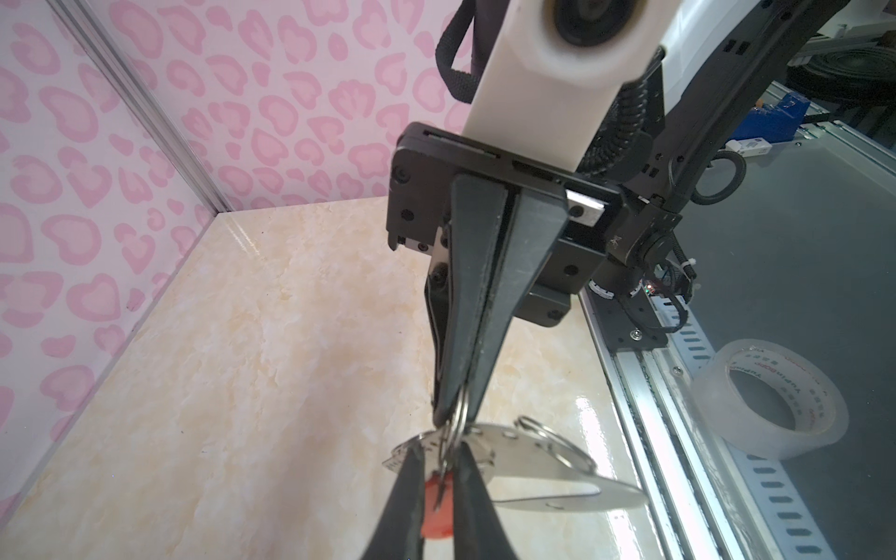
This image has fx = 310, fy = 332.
The fingertips would draw level with the tape roll after a forward move of 19.5 centimeters.
From the hand's current position, the tape roll is to the right.
